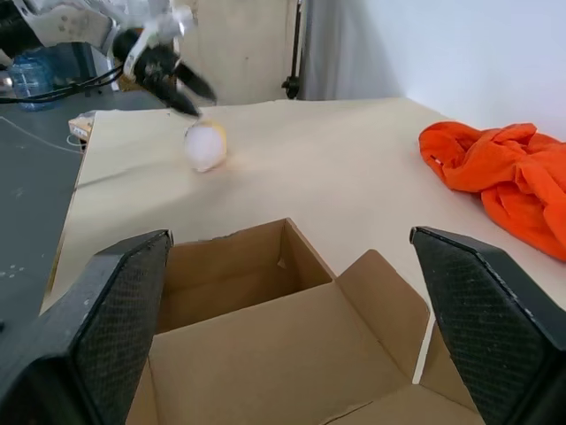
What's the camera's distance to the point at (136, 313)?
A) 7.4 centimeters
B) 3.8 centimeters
A

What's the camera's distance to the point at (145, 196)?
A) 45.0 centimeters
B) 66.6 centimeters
A

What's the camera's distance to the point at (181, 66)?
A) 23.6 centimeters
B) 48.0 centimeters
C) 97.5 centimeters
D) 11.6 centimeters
B

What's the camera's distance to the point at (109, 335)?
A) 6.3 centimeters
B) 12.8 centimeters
A

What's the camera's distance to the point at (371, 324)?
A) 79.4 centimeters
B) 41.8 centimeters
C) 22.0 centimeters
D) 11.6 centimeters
C

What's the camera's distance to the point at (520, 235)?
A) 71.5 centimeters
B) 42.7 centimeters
B

